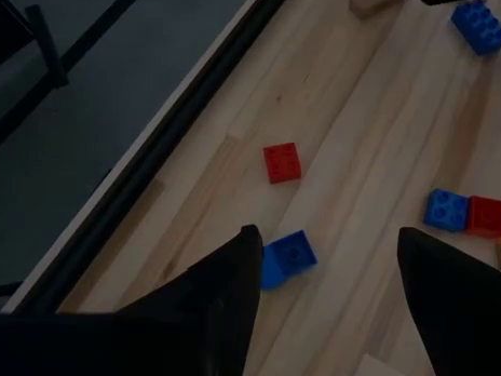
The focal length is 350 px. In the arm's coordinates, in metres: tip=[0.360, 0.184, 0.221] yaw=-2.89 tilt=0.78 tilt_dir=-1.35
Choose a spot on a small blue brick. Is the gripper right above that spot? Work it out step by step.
Small blue brick: at (287, 256)
Spot straight below the gripper: (311, 310)
Error right in the picture ≈ -0.021 m
Error up in the picture ≈ 0.040 m
Picture right, in the arm's axes = (cos(yaw), sin(yaw)) = (cos(-2.89), sin(-2.89)) = (-0.969, -0.249)
Picture up, in the arm's axes = (-sin(yaw), cos(yaw)) = (0.249, -0.969)
Move = error right × picture right + error up × picture up = -0.021 × (-0.969, -0.249) + 0.040 × (0.249, -0.969) = (0.030, -0.034) m
Target = tip + move = (0.360, 0.184) + (0.030, -0.034) = (0.390, 0.150) m
Distance to move = √(0.030² + (-0.034)²) = 0.045 m
Lined up (within 0.02 m)? 0.045 ≥ 0.02, so no
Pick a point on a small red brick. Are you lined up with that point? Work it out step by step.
Small red brick: at (283, 163)
Spot straight below the gripper: (311, 310)
Error right in the picture ≈ -0.025 m
Error up in the picture ≈ 0.130 m
Picture right, in the arm's axes = (cos(yaw), sin(yaw)) = (cos(-2.89), sin(-2.89)) = (-0.969, -0.249)
Picture up, in the arm's axes = (-sin(yaw), cos(yaw)) = (0.249, -0.969)
Move = error right × picture right + error up × picture up = -0.025 × (-0.969, -0.249) + 0.130 × (0.249, -0.969) = (0.057, -0.120) m
Target = tip + move = (0.360, 0.184) + (0.057, -0.120) = (0.417, 0.064) m
Distance to move = √(0.057² + (-0.120)²) = 0.133 m
Lined up (within 0.02 m)? 0.133 ≥ 0.02, so no
